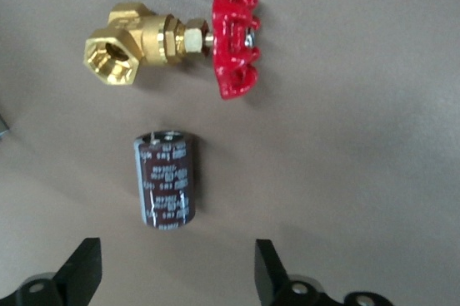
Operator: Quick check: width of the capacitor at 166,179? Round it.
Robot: 0.03 meters
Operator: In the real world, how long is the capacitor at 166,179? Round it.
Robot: 0.05 meters
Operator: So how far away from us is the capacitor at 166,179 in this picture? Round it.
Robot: 0.16 meters
